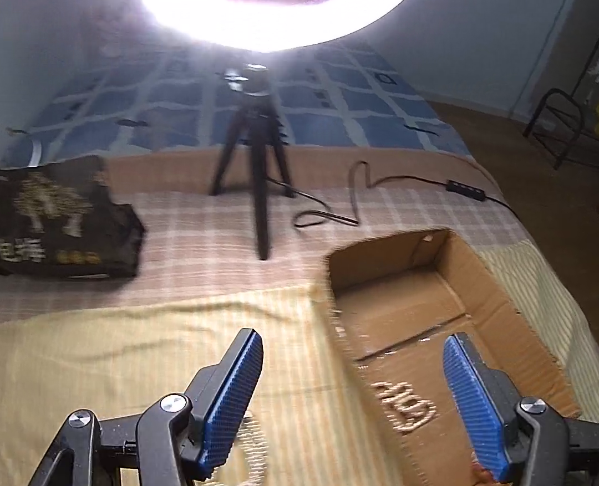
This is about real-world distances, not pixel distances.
Q: How far off is the point at (331, 378) from the point at (188, 450)? Reply in plain English.
A: The estimated distance from the point at (331, 378) to the point at (188, 450) is 24.3 cm.
Q: How far off is the point at (130, 393) from whoever took this picture? Reply in plain English.
A: The camera depth at the point at (130, 393) is 25.8 cm.
Q: How far away from the viewer does the point at (331, 378) sit? Reply in plain English.
A: The camera is separated from the point at (331, 378) by 29.1 cm.
Q: If I'm looking through this camera, how far away is the point at (188, 450)? Reply in plain English.
A: In camera coordinates, the point at (188, 450) has a depth of 6.6 cm.
